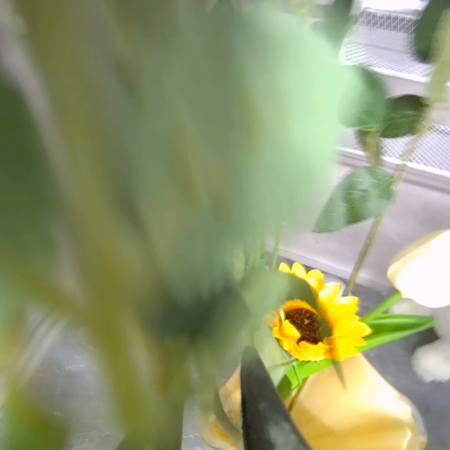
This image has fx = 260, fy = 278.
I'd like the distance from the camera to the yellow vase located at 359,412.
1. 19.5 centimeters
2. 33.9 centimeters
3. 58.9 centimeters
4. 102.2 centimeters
1.
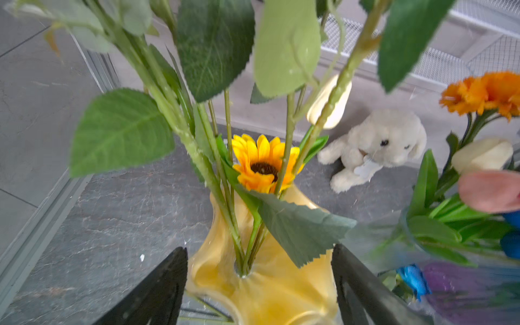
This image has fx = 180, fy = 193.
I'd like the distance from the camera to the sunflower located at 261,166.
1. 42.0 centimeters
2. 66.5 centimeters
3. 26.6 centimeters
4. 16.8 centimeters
4.
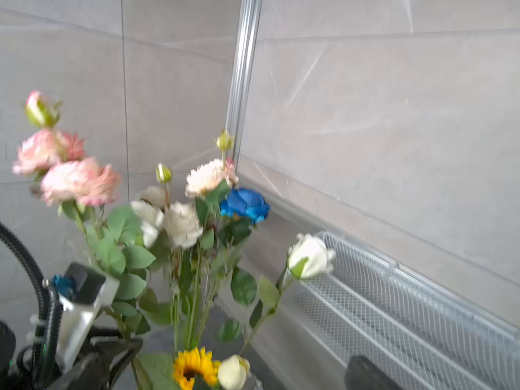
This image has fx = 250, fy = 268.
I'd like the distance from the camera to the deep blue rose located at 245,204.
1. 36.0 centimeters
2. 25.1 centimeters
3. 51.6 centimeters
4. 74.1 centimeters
1.
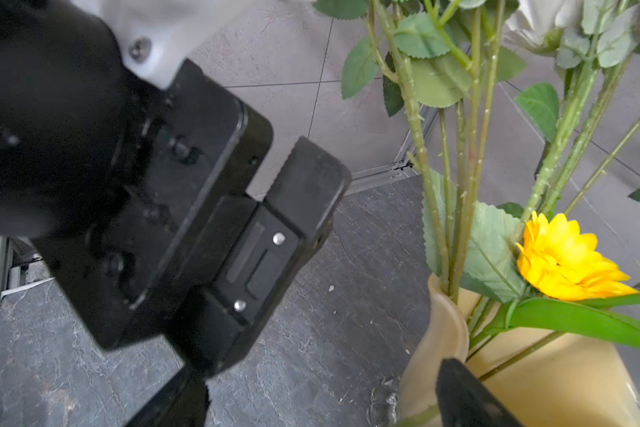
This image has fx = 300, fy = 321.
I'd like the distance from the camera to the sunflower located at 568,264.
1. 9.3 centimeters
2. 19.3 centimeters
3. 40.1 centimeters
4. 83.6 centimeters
2.
